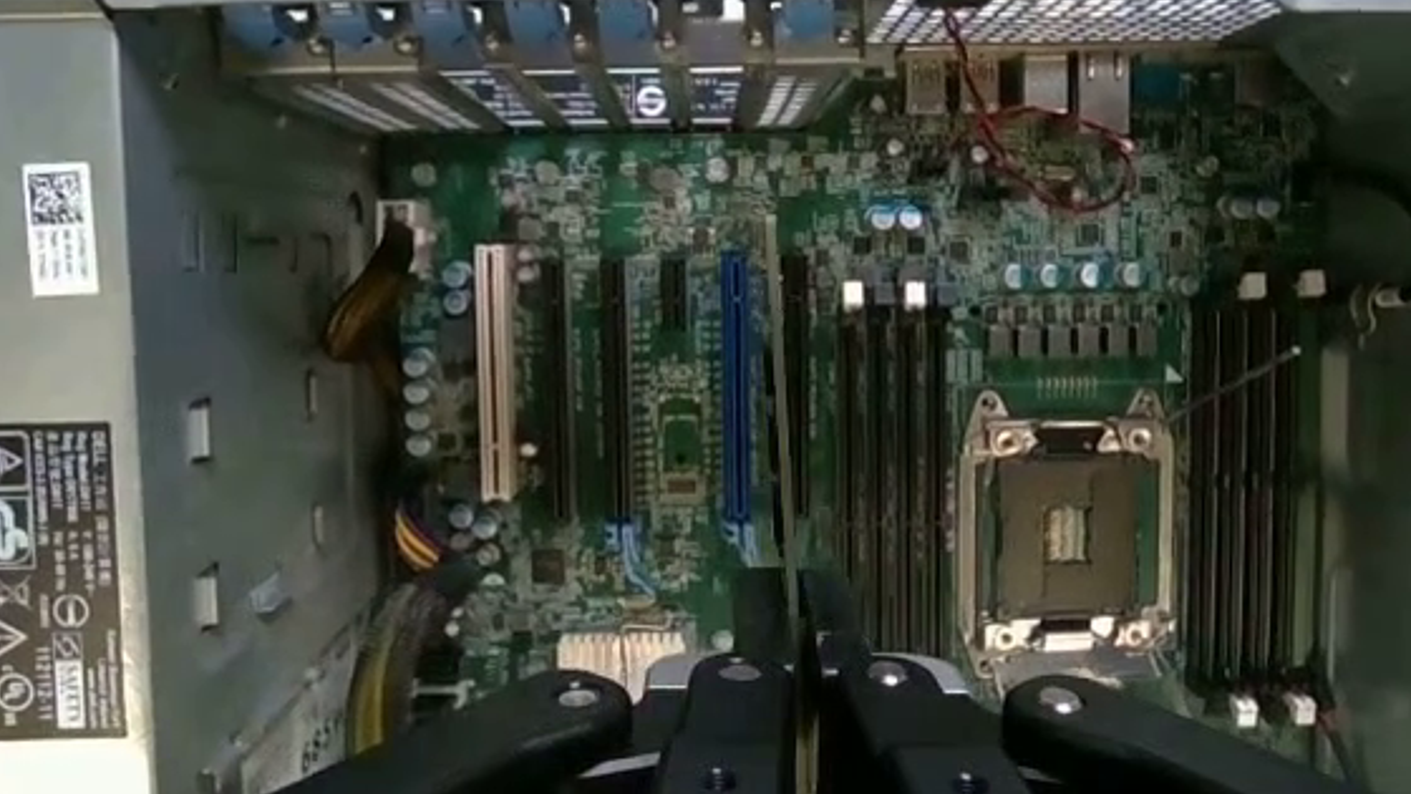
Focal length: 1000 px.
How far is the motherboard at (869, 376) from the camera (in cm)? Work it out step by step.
Physical size ≈ 31.1 cm
Endpoints: (405, 380), (1297, 373)
Size in pixels = √((1297 - 405)² + (380 - 373)²) = 892 px
Depth = focal length × physical size / size in pixels = 1000 × 31.1 / 892 = 34.9 cm
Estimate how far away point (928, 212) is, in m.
0.343
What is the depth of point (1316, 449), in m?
0.351
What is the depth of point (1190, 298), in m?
0.346
